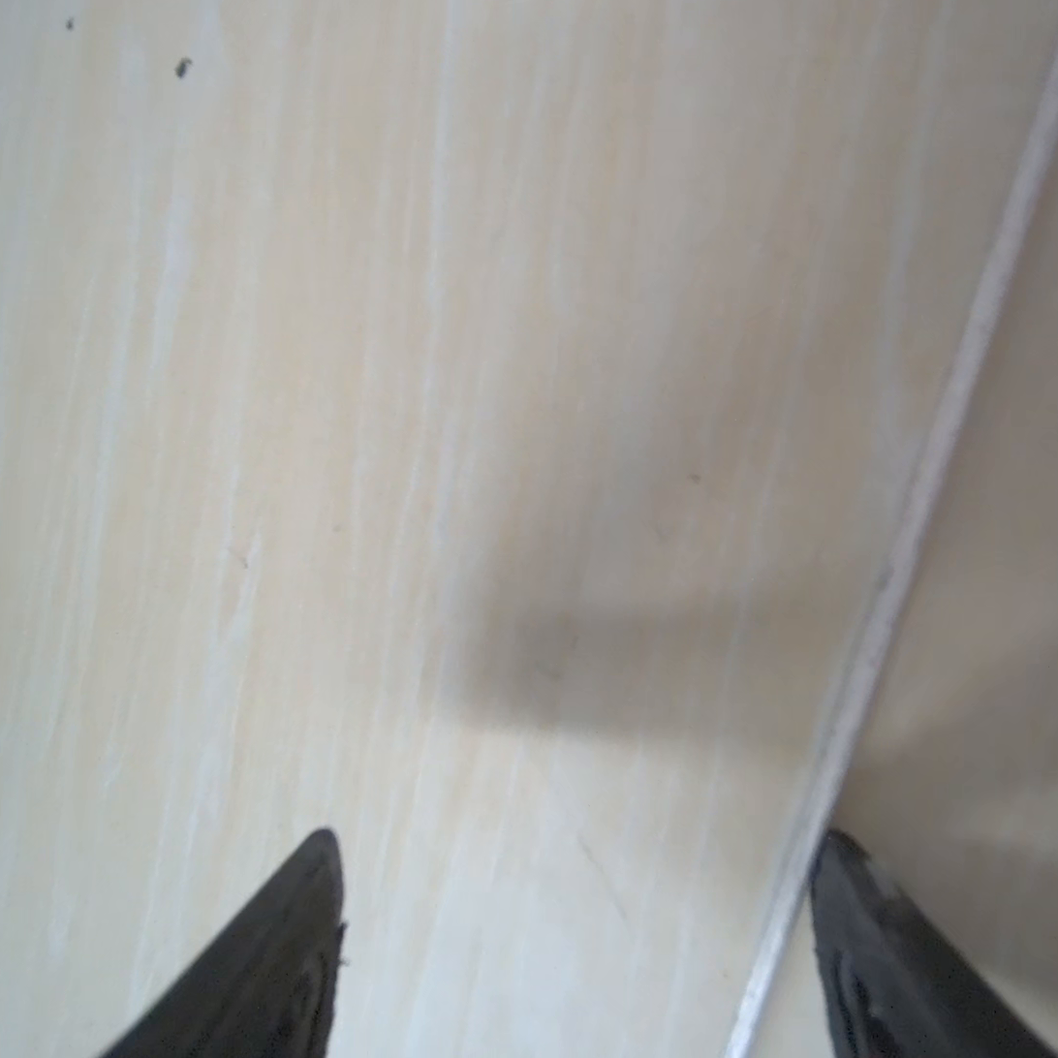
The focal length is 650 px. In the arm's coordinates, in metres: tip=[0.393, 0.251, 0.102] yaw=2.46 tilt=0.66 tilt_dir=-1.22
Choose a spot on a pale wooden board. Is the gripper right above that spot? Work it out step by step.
Pale wooden board: at (408, 366)
Spot straight below the gripper: (625, 803)
Error right in the image ≈ -0.048 m
Error up in the image ≈ 0.067 m
Image right, in the arm's axes = (cos(yaw), sin(yaw)) = (cos(2.46), sin(2.46)) = (-0.777, 0.630)
Image up, in the arm's axes = (-sin(yaw), cos(yaw)) = (-0.630, -0.777)
Move = error right × image right + error up × image up = -0.048 × (-0.777, 0.630) + 0.067 × (-0.630, -0.777) = (-0.005, -0.082) m
Goal = tip + move = (0.393, 0.251) + (-0.005, -0.082) = (0.388, 0.169) m
Length of the move = √((-0.005)² + (-0.082)²) = 0.082 m
Lined up (within 0.02 m)? 0.082 ≥ 0.02, so no
